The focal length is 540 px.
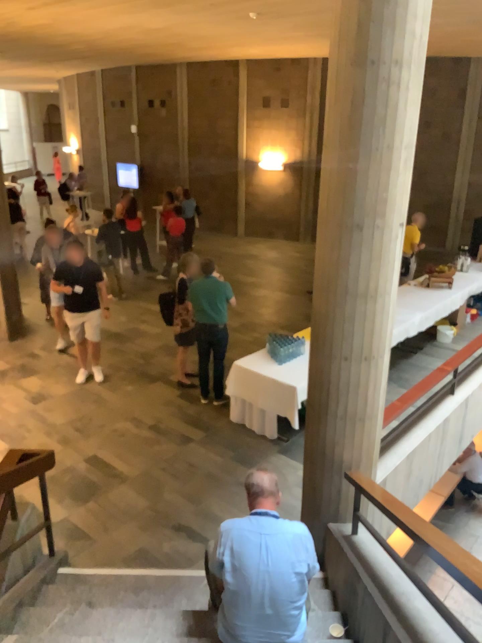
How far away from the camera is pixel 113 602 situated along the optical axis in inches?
133

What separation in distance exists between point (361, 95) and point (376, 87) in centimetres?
9

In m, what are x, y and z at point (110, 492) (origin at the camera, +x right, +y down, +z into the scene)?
(-1.19, 1.63, 4.93)

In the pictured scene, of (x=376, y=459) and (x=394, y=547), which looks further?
(x=376, y=459)

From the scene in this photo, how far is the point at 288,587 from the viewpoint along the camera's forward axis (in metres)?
2.63

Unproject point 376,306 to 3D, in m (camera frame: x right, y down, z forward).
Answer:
(0.84, -0.05, 3.33)

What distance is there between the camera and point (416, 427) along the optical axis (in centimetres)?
475

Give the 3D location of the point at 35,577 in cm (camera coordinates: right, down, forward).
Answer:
(-135, 173, 355)

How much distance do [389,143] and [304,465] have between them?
2205 millimetres

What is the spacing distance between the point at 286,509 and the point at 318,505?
0.95 meters

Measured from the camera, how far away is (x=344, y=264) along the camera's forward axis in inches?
128

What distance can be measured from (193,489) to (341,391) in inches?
84.0

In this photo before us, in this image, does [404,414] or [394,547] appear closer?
[394,547]

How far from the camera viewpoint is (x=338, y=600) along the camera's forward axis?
10.7 ft

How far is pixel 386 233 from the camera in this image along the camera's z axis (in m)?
3.23

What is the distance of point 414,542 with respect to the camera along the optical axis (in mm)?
2346

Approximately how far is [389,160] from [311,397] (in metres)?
1.58

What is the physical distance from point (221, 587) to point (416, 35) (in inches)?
128

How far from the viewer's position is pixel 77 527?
441 cm

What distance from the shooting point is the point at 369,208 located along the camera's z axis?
3.13 meters
